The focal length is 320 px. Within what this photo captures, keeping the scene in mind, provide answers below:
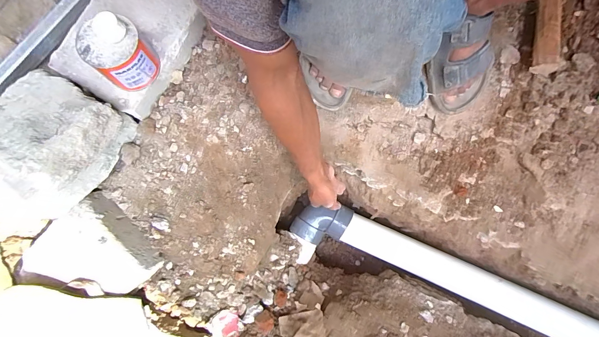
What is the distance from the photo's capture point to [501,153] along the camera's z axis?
62.2cm

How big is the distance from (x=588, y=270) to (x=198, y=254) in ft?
2.56

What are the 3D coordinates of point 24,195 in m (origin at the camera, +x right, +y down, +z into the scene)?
(-0.459, 0.045, 0.526)

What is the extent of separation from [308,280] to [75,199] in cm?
50.0

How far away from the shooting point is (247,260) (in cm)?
68.2

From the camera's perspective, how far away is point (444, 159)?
645 millimetres

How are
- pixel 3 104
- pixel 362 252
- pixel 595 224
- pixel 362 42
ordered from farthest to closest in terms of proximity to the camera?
pixel 362 252 → pixel 595 224 → pixel 3 104 → pixel 362 42

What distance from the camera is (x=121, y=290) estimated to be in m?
0.60

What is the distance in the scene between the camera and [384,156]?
0.67 m

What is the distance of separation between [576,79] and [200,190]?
73.0cm

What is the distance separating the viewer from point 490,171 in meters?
0.64

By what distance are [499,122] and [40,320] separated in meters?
0.93

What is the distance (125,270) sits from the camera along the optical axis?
592 millimetres

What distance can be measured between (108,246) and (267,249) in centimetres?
31.4

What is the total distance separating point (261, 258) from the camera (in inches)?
27.59

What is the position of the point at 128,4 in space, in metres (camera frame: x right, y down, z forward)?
(-0.339, -0.324, 0.624)

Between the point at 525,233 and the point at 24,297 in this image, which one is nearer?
the point at 24,297

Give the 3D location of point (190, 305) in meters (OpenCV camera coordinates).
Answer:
(-0.228, 0.286, 0.657)

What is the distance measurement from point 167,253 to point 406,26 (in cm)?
61.7

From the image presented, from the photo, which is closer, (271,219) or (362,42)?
(362,42)

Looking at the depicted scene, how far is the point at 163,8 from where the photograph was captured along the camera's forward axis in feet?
2.05

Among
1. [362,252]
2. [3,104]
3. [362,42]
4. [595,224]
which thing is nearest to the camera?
[362,42]
